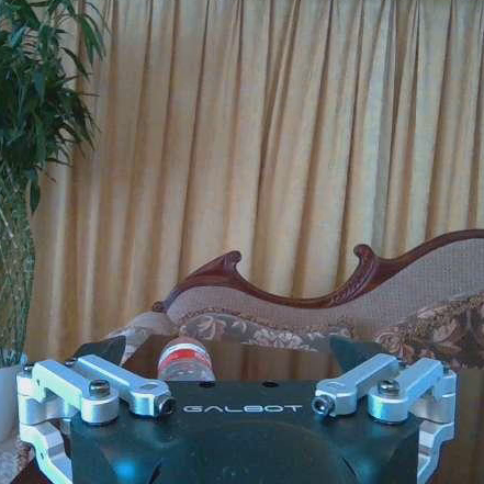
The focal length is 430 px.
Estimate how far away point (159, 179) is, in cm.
247.9
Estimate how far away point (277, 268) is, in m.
2.44
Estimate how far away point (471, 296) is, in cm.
160.5
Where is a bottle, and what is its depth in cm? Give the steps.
Location: (184, 359)
Edge pixels: (159, 357), (210, 359)
Size in pixels = √((210 - 159)² + (359 - 357)²) = 51 px
True size ≈ 5.9 cm
Distance = focal length · true size / size in pixels = 430 · 5.9 / 51 = 49.7 cm
